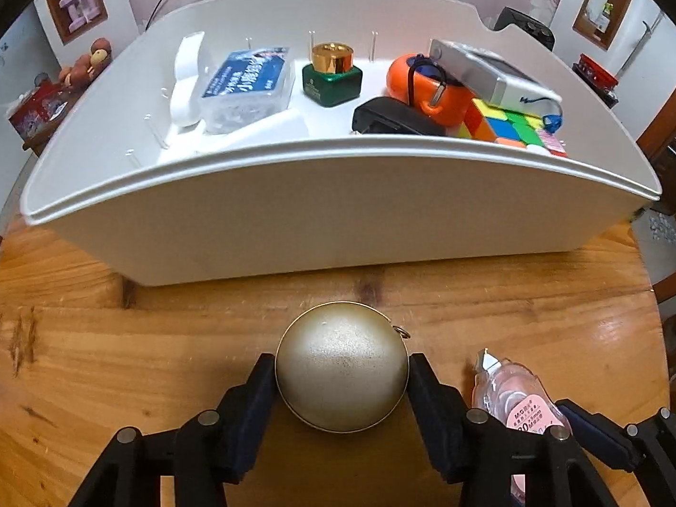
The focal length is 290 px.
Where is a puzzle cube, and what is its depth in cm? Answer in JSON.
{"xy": [511, 128], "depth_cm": 11.8}
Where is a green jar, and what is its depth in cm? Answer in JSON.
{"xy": [332, 80], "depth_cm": 17.0}
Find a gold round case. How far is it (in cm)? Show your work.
Pixel: (342, 373)
Opposite edges: (275, 365), (408, 369)
Span in pixels = sqrt((408 - 275)**2 + (369 - 365)**2) = 133 px
Actual span ~ 5.0 cm
Depth = focal length * actual span / span in pixels = 290 * 5.0 / 133 = 10.9 cm
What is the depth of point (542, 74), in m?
0.14
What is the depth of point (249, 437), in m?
0.07
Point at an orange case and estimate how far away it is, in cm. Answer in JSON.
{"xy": [427, 90], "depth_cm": 15.6}
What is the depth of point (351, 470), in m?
0.11
